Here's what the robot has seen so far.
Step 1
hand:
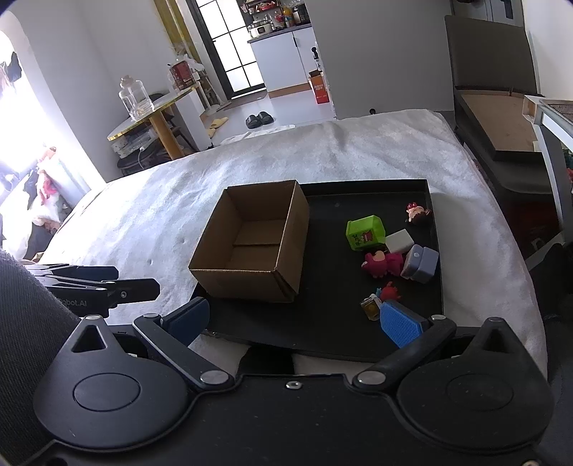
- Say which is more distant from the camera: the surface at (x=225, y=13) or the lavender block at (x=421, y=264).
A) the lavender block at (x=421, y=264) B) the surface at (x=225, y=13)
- B
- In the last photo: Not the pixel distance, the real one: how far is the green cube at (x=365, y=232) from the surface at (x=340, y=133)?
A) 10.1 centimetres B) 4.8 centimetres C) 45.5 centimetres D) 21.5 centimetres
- C
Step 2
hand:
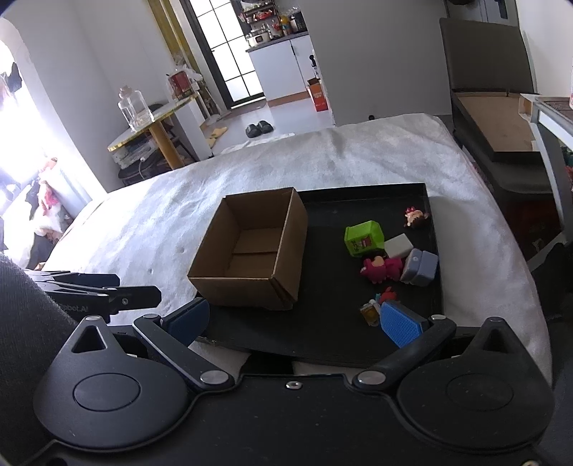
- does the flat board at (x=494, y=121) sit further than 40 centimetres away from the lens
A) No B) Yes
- B
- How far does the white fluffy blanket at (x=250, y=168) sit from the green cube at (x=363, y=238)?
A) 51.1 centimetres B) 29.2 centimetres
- A
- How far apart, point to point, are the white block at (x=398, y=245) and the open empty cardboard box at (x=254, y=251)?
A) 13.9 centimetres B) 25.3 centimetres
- B
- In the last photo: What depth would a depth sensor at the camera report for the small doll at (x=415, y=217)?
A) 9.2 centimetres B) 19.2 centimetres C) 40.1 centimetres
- C
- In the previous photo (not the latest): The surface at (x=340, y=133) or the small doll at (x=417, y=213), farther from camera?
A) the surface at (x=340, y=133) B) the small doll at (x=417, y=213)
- A
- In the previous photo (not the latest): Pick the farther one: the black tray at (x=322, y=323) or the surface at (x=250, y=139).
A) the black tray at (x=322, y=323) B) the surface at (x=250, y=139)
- B
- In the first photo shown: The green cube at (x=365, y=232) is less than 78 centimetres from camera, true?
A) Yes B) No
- A
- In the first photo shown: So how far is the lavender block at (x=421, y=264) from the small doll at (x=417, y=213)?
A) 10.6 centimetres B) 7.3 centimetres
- A
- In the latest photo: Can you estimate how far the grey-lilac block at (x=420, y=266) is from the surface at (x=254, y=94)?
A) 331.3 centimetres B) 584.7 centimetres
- A
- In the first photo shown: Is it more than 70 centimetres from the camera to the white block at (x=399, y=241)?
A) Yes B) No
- B
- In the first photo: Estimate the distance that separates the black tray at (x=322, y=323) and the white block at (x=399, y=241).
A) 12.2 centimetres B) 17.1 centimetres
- B
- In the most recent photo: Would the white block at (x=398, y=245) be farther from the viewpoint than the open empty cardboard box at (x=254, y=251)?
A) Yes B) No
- B
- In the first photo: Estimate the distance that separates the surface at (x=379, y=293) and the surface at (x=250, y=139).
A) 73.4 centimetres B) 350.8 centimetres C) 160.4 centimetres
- A
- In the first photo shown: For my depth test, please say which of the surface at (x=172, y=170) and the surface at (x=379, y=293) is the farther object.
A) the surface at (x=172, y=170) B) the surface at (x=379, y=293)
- A
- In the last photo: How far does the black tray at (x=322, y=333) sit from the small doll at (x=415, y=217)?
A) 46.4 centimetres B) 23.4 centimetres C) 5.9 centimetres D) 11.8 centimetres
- B
